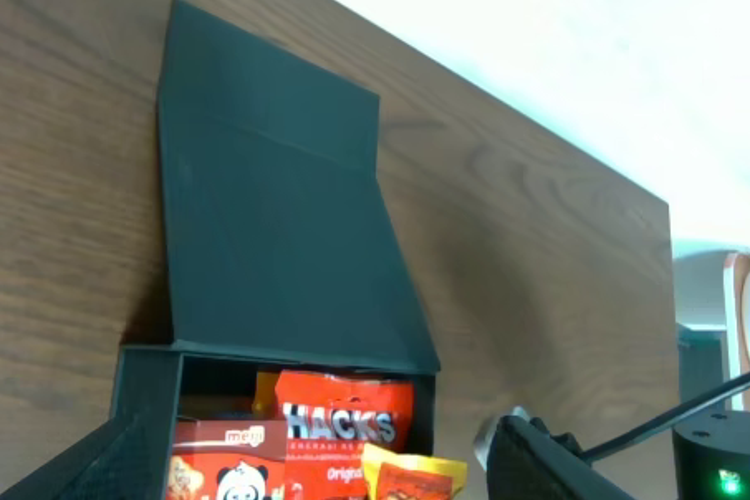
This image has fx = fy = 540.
(1) If this photo were printed and then turned round through a full circle, which side would the red pack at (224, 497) be on, left or right?
A: left B: right
Solution: A
(2) Imagine wiping the image blank with a sideways stroke beginning at the left border. Does the red pack vanish ahead of the centre point?
A: no B: yes
Solution: B
